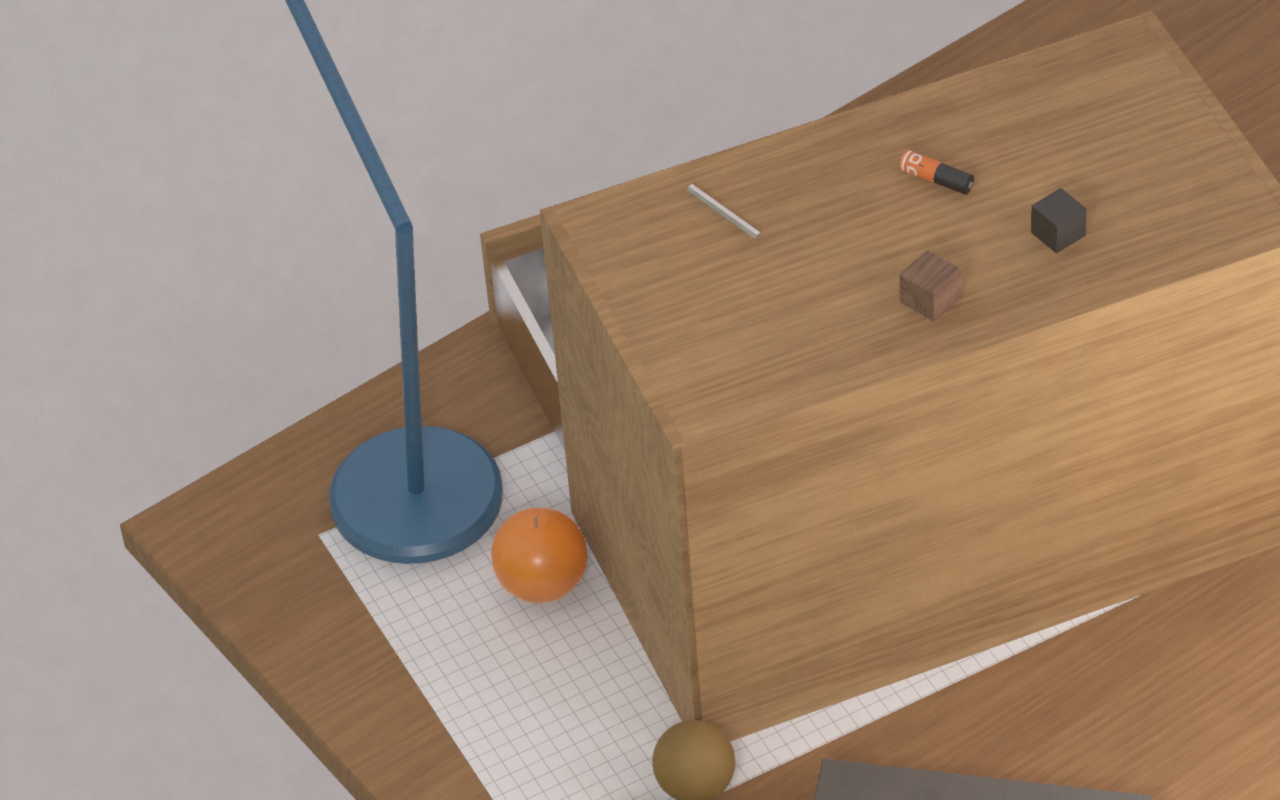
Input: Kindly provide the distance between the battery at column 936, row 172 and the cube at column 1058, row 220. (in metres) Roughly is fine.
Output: 0.1 m
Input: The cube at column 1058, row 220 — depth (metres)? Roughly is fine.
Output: 2.8 m
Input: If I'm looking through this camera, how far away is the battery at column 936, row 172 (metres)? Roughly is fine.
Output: 2.9 m
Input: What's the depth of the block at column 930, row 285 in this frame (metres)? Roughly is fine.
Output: 2.8 m
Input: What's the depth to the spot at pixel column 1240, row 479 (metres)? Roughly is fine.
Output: 3.0 m
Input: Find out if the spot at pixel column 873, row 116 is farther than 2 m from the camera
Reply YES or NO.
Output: YES
